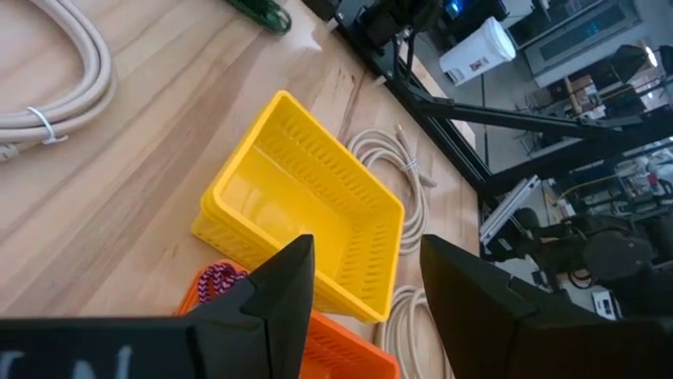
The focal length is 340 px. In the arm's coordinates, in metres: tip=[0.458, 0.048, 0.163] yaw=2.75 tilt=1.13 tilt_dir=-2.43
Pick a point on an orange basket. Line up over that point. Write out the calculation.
Orange basket: at (342, 356)
Spot straight below the gripper: (171, 333)
Offset right in the image: about 0.103 m
Offset up in the image: about -0.007 m
Image right, in the arm's axes = (cos(yaw), sin(yaw)) = (cos(2.75), sin(2.75)) = (-0.924, 0.382)
Image up, in the arm's axes = (-sin(yaw), cos(yaw)) = (-0.382, -0.924)
Move = offset right * image right + offset up * image up = 0.103 * (-0.924, 0.382) + (-0.007) * (-0.382, -0.924) = (-0.092, 0.046) m
Target = tip + move = (0.458, 0.048) + (-0.092, 0.046) = (0.366, 0.094) m
Distance to move = sqrt((-0.092)^2 + 0.046^2) = 0.103 m
Lined up to begin with (within 0.02 m)? 0.103 >= 0.02, so no
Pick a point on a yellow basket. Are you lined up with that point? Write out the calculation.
Yellow basket: at (292, 188)
Spot straight below the gripper: (171, 333)
Offset right in the image: about 0.067 m
Offset up in the image: about 0.131 m
Image right, in the arm's axes = (cos(yaw), sin(yaw)) = (cos(2.75), sin(2.75)) = (-0.924, 0.382)
Image up, in the arm's axes = (-sin(yaw), cos(yaw)) = (-0.382, -0.924)
Move = offset right * image right + offset up * image up = 0.067 * (-0.924, 0.382) + 0.131 * (-0.382, -0.924) = (-0.112, -0.095) m
Target = tip + move = (0.458, 0.048) + (-0.112, -0.095) = (0.346, -0.047) m
Distance to move = sqrt((-0.112)^2 + (-0.095)^2) = 0.147 m
Lined up (within 0.02 m)? 0.147 >= 0.02, so no
